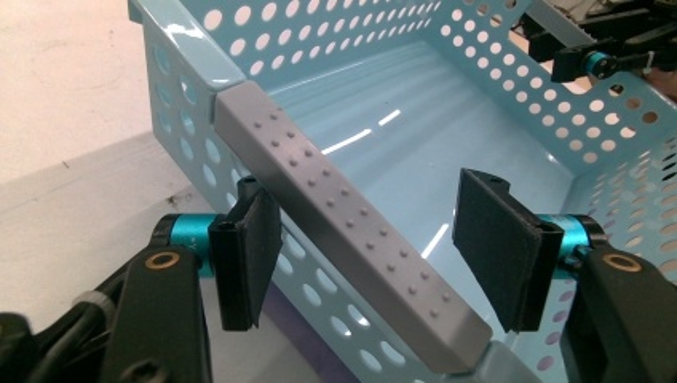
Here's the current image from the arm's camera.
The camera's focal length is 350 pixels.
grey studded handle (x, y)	(352, 232)
